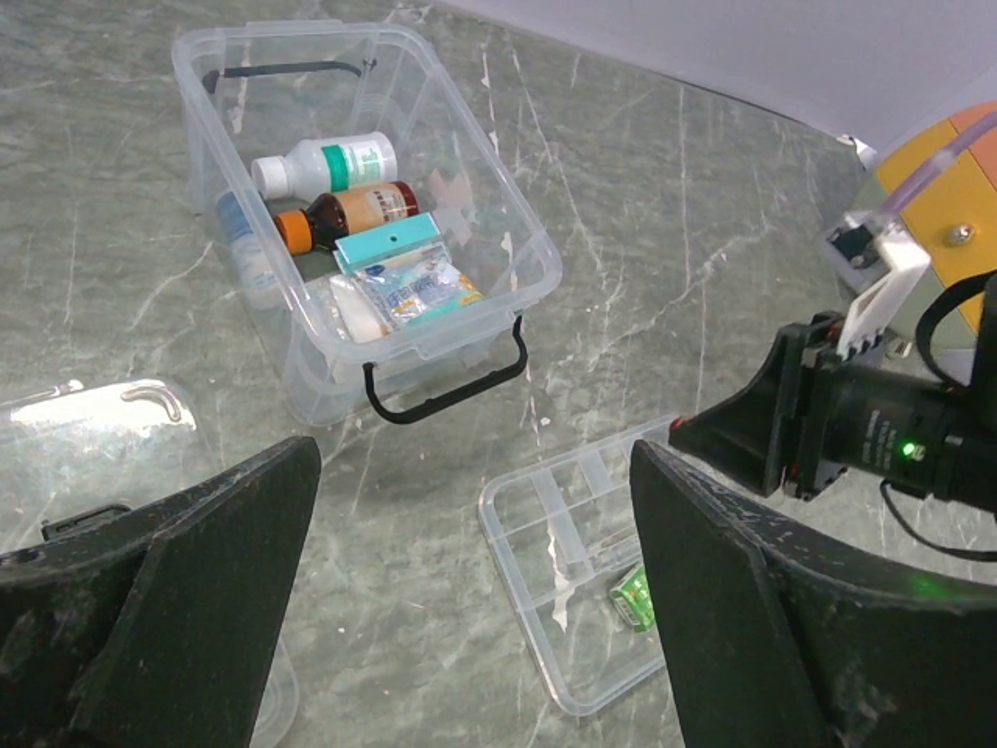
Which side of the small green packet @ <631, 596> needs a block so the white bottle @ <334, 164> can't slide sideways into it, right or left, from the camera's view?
Left.
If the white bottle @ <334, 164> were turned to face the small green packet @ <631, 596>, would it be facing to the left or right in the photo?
Right.
